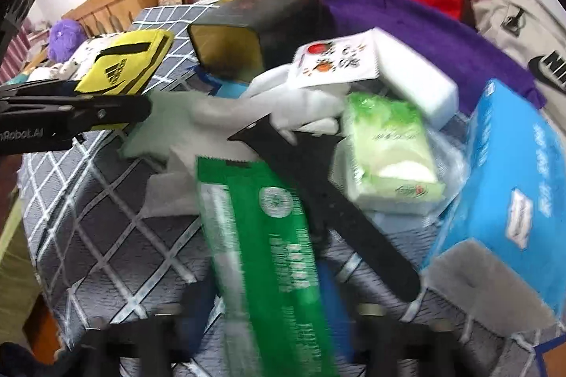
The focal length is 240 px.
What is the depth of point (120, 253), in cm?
13.7
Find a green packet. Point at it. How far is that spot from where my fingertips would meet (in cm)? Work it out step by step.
Where the fingertips would meet: pixel (271, 268), depth ≈ 12.9 cm
Green packet: pixel (278, 344), depth ≈ 9.2 cm
Ahead = object depth - fingertip depth = 9.2 - 12.9 = -3.7 cm
Right of the fingertips ≈ 0.3 cm
Down from the fingertips ≈ 2.6 cm
Total distance = √(ahead² + right² + down²) = √((-3.7)² + 0.3² + 2.6²) = 4.5 cm
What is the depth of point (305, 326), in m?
0.097
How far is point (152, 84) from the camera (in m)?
0.223
